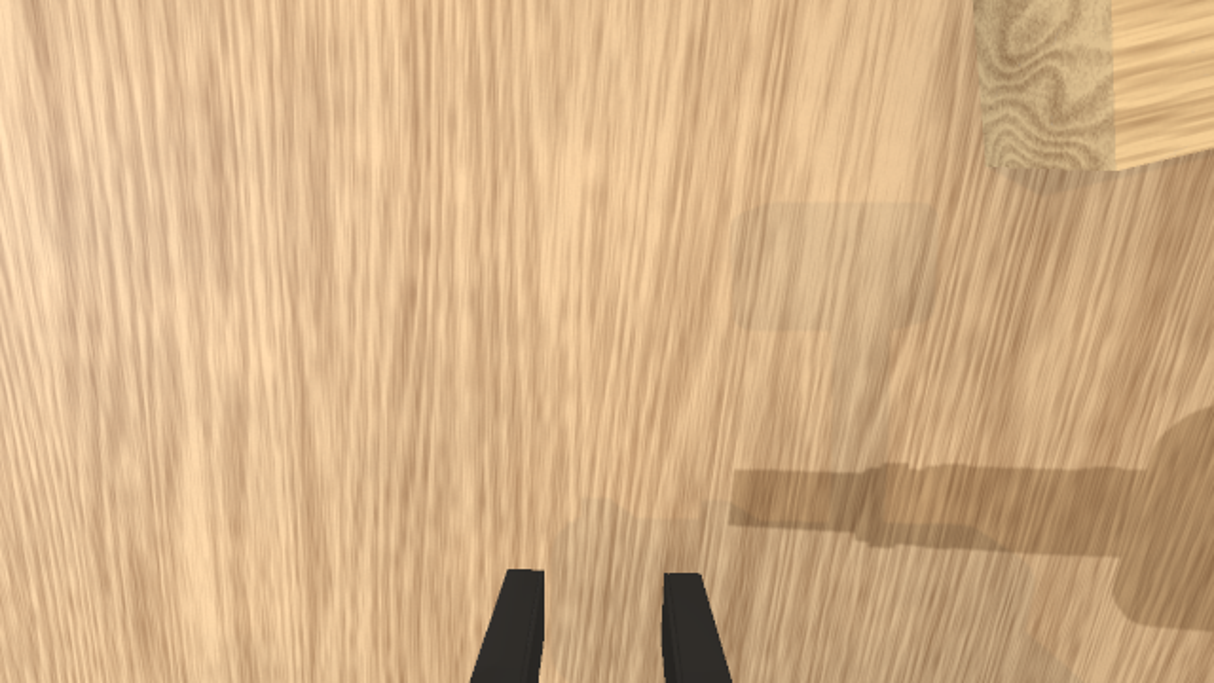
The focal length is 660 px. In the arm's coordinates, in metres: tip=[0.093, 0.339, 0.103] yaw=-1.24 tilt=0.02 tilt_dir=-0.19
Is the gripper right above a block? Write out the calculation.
Block: at (1095, 82)
Going straight down, the gripper lands at: (604, 492)
Gap right in the picture ≈ 0.094 m
Gap up in the picture ≈ 0.114 m
Picture right, in the arm's axes = (cos(yaw), sin(yaw)) = (cos(-1.24), sin(-1.24)) = (0.325, -0.946)
Picture up, in the arm's axes = (-sin(yaw), cos(yaw)) = (0.946, 0.325)
Move = gap right × picture right + gap up × picture up = 0.094 × (0.325, -0.946) + 0.114 × (0.946, 0.325) = (0.138, -0.052) m
Target = tip + move = (0.093, 0.339) + (0.138, -0.052) = (0.231, 0.287) m
Length of the move = √(0.138² + (-0.052)²) = 0.147 m
Lined up (within 0.02 m)? 0.147 ≥ 0.02, so no
